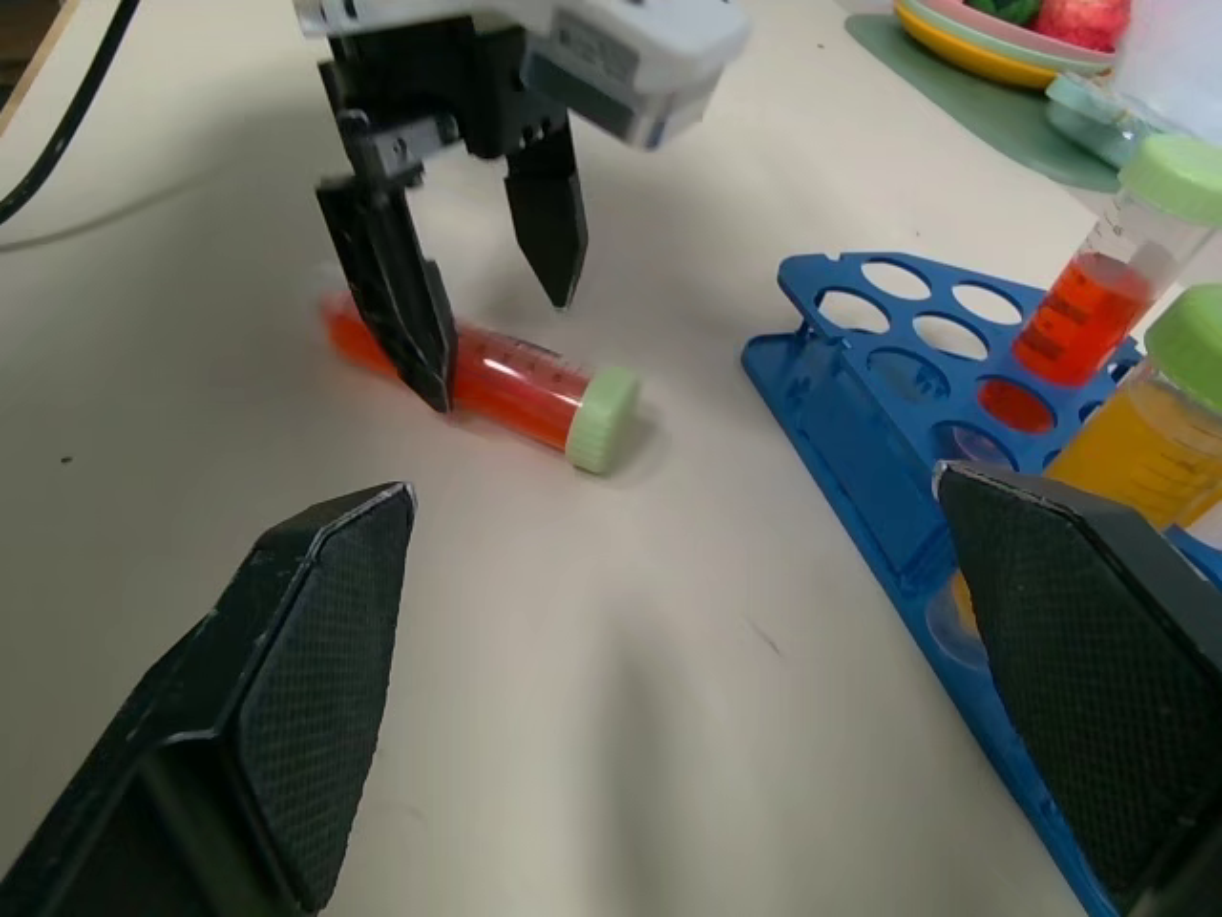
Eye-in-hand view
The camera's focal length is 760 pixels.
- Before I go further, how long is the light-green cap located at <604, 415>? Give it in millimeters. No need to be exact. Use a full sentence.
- Physically, the light-green cap located at <604, 415> is about 33 millimetres in length.
